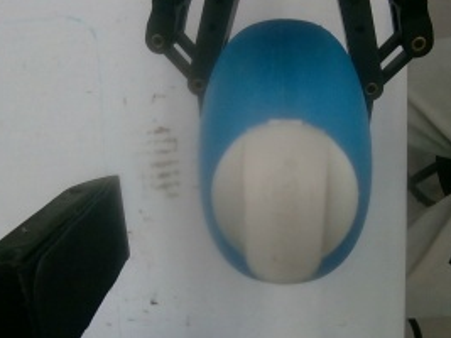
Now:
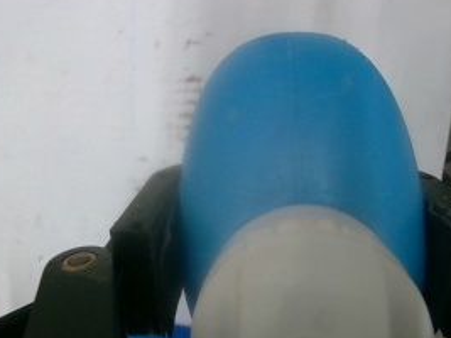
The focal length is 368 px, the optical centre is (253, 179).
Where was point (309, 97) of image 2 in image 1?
moved
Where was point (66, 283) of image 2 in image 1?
on the gripper
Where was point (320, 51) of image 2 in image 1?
moved
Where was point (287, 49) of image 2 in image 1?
moved
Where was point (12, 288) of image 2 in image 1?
out of view
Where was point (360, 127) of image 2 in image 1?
moved
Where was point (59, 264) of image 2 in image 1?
on the gripper
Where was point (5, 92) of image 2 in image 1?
out of view
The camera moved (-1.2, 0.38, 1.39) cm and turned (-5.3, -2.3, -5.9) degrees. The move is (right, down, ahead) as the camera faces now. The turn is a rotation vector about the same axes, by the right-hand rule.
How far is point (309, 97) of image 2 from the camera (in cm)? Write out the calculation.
Same point in image 1: it moved, so can't triangulate
Estimated depth: about 8.8 cm
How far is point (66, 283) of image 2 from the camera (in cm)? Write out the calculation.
Same point in image 1: it moves with the camera, so can't triangulate
Estimated depth: about 6.5 cm
